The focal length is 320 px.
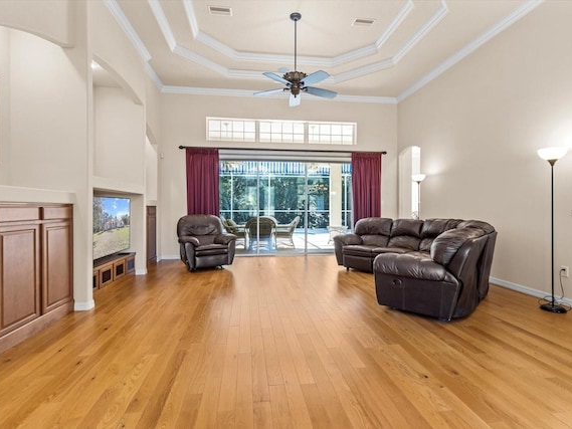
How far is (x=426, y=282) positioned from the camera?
327 centimetres

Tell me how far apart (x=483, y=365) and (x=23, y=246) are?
3.79 m

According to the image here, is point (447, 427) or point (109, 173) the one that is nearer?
point (447, 427)

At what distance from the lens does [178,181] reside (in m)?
7.09

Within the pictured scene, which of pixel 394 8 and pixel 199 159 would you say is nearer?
pixel 394 8

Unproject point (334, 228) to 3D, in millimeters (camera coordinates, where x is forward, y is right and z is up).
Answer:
(7904, 1185, -345)

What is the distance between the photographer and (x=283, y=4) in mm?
4461

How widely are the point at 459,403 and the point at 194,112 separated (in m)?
6.95

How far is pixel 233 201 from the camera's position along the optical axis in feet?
24.6

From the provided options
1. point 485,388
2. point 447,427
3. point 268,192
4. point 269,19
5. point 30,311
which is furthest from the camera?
point 268,192

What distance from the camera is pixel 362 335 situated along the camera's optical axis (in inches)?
114

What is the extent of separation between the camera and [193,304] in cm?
378

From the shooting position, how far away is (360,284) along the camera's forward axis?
4818mm

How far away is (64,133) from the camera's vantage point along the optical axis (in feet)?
11.2

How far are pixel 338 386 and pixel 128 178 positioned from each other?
15.3 feet

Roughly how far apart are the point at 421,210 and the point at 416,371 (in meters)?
5.15

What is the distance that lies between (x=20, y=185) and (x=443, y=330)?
4.53 meters

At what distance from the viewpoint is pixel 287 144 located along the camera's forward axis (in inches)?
293

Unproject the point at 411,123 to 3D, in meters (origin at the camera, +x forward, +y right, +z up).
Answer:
(7.16, 2.80, 2.04)

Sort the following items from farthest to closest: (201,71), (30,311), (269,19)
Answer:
(201,71)
(269,19)
(30,311)

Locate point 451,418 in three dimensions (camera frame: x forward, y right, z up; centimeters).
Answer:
(173, 89, -110)

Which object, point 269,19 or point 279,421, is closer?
point 279,421

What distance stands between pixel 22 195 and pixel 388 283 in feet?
11.8
